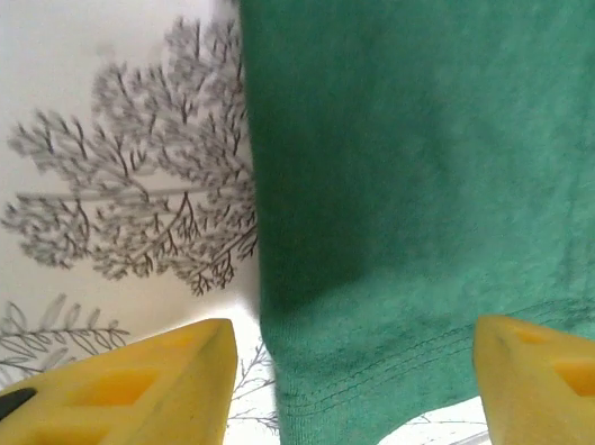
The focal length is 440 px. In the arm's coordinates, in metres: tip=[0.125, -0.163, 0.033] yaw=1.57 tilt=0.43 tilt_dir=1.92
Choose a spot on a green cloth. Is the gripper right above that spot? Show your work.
Green cloth: pixel (476, 76)
Going straight down, the gripper lands at: (327, 296)
Gap right in the image ~ 0.041 m
Gap up in the image ~ 0.051 m
Image right, in the arm's axes = (cos(yaw), sin(yaw)) = (cos(1.57), sin(1.57)) = (0.001, 1.000)
Image up, in the arm's axes = (-sin(yaw), cos(yaw)) = (-1.000, 0.001)
Move = gap right * image right + gap up * image up = 0.041 * (0.001, 1.000) + 0.051 * (-1.000, 0.001) = (-0.051, 0.041) m
Goal = tip + move = (0.125, -0.163) + (-0.051, 0.041) = (0.074, -0.122) m
Length of the move = sqrt((-0.051)**2 + 0.041**2) = 0.065 m
Lined up (within 0.02 m)? 0.065 >= 0.02, so no
